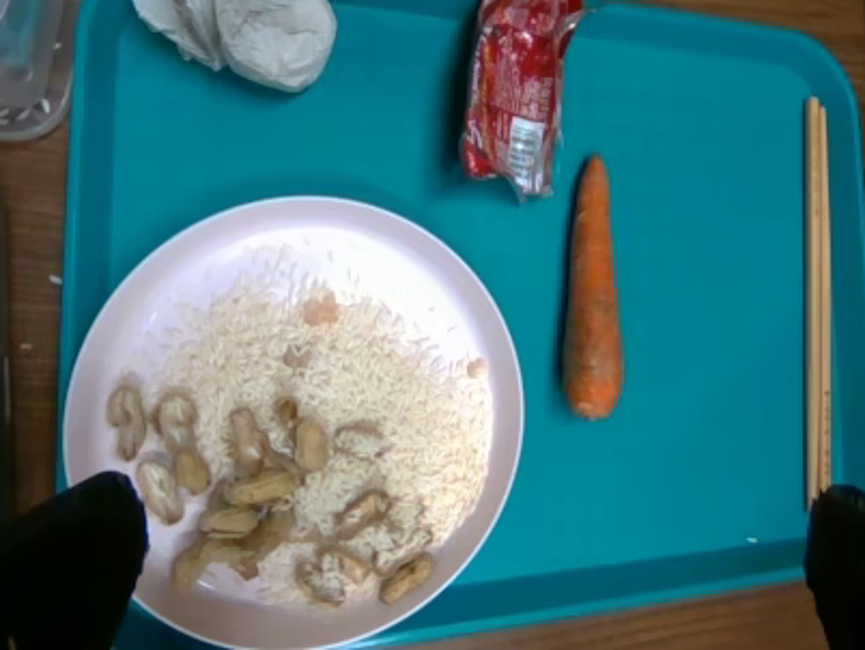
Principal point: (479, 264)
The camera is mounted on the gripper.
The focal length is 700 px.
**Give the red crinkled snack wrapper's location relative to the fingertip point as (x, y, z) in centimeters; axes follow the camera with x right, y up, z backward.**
(2.7, 16.0, -24.2)

